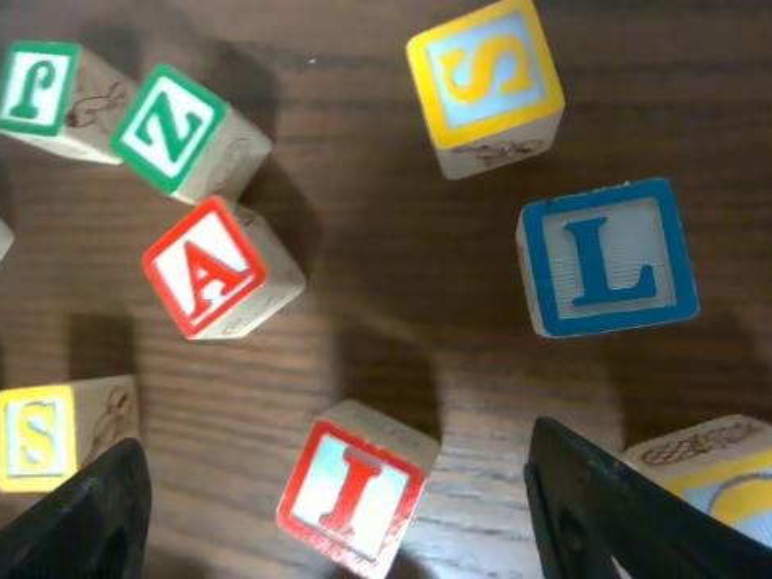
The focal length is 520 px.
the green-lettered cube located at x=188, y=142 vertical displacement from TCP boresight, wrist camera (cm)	up 4.8
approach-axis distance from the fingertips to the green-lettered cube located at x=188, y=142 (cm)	7.6
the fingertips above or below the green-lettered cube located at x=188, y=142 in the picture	below
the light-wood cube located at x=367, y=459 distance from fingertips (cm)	3.0
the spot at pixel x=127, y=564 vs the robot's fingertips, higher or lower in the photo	lower
